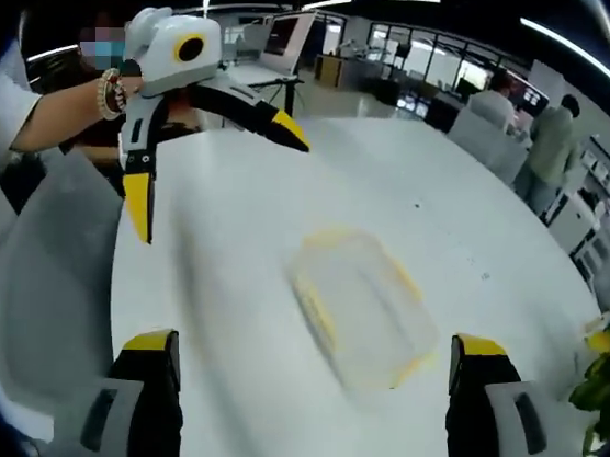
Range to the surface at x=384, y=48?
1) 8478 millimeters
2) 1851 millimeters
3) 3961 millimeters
3)
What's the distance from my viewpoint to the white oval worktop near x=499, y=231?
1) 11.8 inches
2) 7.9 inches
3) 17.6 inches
3)
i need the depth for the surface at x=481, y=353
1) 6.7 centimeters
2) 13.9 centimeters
1)
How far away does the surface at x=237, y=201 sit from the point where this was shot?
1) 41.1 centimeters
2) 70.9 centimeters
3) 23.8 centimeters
1)
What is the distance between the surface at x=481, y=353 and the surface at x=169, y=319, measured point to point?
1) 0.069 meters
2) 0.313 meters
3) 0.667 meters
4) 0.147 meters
2)
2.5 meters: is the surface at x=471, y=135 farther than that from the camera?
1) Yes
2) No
2)
